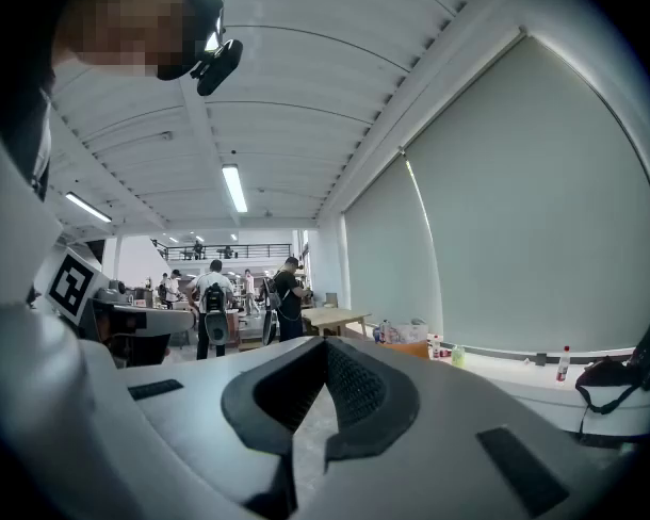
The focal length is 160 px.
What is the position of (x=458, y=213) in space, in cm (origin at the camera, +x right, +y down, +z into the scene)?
(109.1, -37.5, 106.1)

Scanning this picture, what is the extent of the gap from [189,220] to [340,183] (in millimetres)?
3634

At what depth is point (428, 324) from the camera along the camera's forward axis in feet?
4.579

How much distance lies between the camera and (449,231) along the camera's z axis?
3.829 ft

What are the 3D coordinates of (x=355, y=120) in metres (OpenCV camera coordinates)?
(0.345, -1.584, 1.472)

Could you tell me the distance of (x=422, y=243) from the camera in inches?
57.68

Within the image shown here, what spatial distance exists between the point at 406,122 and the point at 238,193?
7.535 feet

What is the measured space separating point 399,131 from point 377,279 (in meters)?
1.852

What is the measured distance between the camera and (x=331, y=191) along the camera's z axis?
288.8cm

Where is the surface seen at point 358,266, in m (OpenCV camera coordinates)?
(0.565, 0.117, 2.671)

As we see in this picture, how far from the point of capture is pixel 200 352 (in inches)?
72.27

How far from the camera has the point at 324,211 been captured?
346.4 cm

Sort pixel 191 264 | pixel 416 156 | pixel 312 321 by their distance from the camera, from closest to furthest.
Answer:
1. pixel 416 156
2. pixel 312 321
3. pixel 191 264

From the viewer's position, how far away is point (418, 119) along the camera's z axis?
1.139m

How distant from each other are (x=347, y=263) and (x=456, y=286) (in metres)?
2.014

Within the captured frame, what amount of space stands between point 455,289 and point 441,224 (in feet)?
1.893

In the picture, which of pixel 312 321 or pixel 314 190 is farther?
pixel 314 190

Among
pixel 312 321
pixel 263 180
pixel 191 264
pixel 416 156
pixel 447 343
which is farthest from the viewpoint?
pixel 191 264

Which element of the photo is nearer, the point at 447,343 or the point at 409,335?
the point at 447,343

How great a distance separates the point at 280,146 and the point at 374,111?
3.921 ft

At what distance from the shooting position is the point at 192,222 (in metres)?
3.205

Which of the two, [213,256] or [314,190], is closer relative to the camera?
[314,190]

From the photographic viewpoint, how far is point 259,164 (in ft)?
6.581
